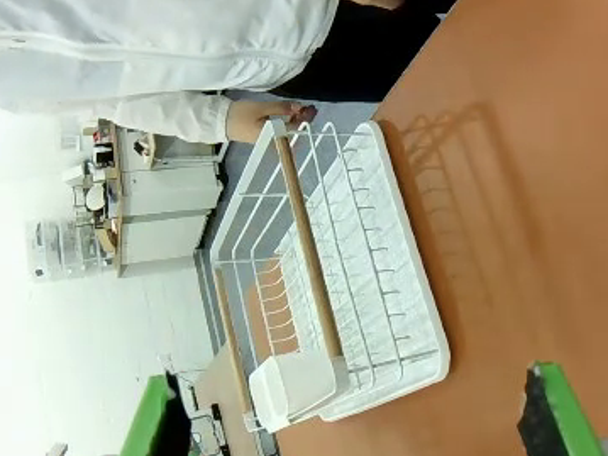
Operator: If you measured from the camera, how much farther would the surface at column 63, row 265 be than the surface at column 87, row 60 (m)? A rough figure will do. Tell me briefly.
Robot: I'd say 3.03 metres.
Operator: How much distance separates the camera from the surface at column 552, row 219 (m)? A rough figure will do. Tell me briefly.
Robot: It's about 0.47 metres away.
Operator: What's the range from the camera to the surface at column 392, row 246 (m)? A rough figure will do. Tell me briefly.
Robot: About 0.73 metres.
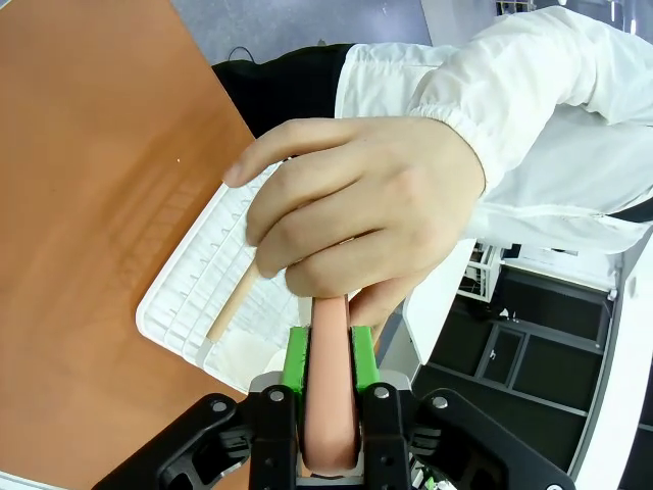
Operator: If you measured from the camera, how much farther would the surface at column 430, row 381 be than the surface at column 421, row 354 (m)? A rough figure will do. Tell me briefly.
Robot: I'd say 3.46 metres.
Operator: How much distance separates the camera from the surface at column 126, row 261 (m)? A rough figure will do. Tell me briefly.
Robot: It's about 0.40 metres away.
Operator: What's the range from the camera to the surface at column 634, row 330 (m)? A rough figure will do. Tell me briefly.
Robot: About 3.48 metres.
